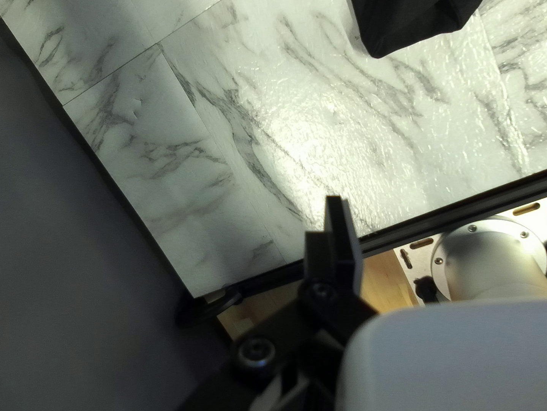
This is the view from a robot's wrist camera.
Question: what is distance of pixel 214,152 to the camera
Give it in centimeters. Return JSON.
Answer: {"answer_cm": 50}

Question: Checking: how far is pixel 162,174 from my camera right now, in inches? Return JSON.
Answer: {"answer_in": 21}

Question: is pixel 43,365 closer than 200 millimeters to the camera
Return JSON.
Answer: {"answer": false}

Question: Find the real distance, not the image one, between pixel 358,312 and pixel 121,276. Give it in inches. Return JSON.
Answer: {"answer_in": 19}

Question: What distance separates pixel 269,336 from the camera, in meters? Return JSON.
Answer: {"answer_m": 0.10}

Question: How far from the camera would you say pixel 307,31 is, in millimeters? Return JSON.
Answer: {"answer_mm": 425}

